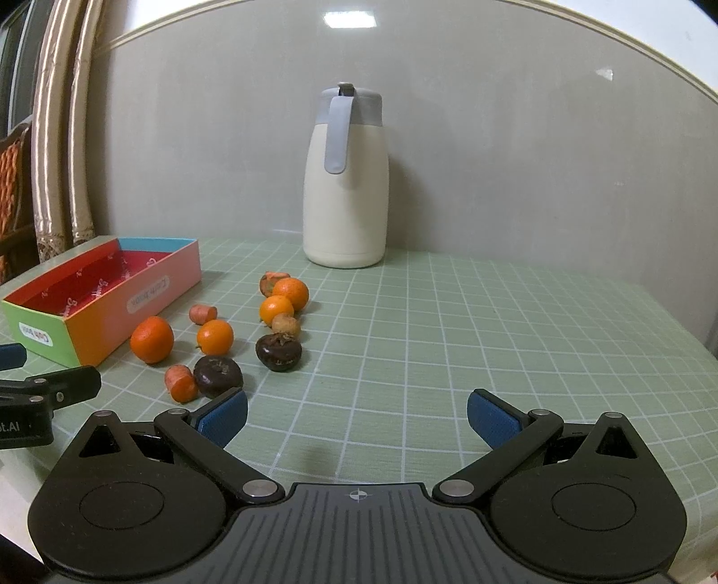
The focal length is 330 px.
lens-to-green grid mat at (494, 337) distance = 32.8 cm.
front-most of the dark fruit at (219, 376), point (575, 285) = The dark fruit at (219, 376).
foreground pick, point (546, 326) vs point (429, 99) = Point (546, 326).
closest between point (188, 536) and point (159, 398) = Point (188, 536).
